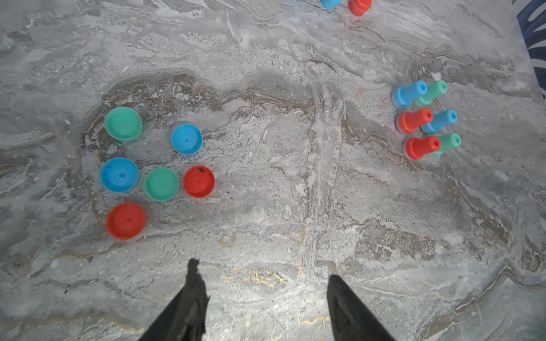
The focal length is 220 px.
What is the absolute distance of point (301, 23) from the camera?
25.9 cm

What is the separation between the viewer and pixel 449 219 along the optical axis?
0.30 metres

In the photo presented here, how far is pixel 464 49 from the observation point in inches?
14.31

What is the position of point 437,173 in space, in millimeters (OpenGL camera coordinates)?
(222, -4, -300)

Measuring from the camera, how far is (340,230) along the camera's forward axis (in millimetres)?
237

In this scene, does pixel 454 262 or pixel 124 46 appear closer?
pixel 124 46

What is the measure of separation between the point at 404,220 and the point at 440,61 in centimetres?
24.4

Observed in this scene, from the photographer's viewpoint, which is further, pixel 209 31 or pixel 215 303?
pixel 209 31

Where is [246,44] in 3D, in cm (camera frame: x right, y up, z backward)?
(-2.9, 12.7, -22.9)

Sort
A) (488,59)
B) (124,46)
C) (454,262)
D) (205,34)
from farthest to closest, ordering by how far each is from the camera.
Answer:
1. (488,59)
2. (454,262)
3. (205,34)
4. (124,46)

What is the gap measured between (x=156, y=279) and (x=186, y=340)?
0.13 m

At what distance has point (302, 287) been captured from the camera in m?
0.21

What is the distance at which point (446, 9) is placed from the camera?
36.5cm

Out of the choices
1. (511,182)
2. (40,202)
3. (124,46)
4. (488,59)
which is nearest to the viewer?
(40,202)

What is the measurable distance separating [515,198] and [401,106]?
0.25 m

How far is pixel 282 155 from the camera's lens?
0.741ft

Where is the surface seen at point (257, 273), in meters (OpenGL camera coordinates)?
(-0.014, -0.088, -0.201)

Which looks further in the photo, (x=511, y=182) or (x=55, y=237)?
(x=511, y=182)

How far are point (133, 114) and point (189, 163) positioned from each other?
2.30 inches

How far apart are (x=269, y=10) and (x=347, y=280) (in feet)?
0.96

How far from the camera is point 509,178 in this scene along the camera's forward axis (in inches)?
13.83

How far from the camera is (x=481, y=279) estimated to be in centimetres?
29.9

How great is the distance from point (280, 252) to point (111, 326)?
14.0 centimetres
